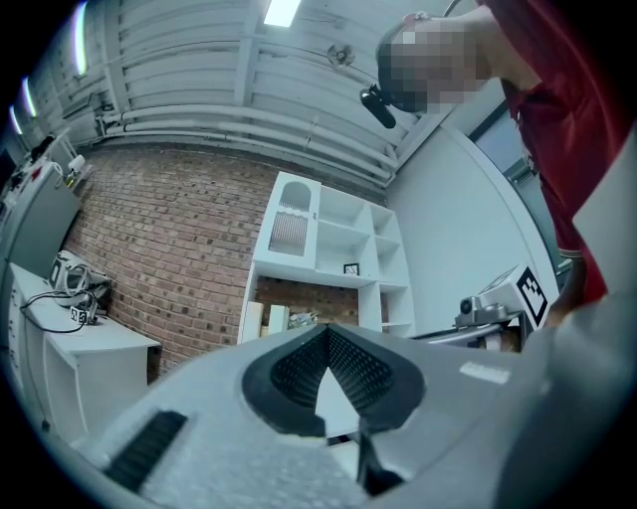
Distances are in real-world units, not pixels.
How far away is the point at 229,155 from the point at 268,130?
48.0 centimetres

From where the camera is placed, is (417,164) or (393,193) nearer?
(417,164)

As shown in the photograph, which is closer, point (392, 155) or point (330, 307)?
point (330, 307)

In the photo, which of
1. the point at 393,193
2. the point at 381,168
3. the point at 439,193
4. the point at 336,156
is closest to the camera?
the point at 439,193

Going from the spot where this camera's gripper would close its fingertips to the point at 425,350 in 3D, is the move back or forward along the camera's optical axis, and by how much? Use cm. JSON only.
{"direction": "back", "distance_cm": 4.8}

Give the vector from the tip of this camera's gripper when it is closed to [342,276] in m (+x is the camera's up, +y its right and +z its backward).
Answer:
(-0.086, 0.115, -0.724)

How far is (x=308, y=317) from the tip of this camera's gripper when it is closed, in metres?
0.762

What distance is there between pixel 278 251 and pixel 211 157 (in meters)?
1.367

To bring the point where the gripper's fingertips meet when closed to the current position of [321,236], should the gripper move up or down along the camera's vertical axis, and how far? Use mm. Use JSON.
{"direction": "up", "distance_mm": 167}

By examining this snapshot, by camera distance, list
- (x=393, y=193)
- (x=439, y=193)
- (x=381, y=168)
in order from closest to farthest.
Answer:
(x=439, y=193)
(x=381, y=168)
(x=393, y=193)

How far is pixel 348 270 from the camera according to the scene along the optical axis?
1.075 m

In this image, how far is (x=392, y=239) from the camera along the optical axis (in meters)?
1.189

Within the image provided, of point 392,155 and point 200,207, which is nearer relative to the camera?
point 200,207

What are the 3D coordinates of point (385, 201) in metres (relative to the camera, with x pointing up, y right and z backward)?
(0.673, 0.848, -1.830)

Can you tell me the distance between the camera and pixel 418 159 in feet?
4.512

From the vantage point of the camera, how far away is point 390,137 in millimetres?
1459

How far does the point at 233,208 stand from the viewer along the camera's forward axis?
1050 mm

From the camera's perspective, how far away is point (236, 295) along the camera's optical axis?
2.741ft

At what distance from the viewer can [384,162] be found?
1.374m

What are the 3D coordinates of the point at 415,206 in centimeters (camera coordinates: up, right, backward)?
(48.4, 98.7, -138.5)

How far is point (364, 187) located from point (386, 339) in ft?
6.523

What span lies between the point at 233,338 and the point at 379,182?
2.020m

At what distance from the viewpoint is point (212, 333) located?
27.38 inches

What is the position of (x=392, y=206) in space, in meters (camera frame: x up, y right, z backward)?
(0.574, 0.888, -1.720)

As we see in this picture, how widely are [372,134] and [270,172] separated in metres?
1.277

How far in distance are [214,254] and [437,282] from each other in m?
1.689

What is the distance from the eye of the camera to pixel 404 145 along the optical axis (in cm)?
141.7
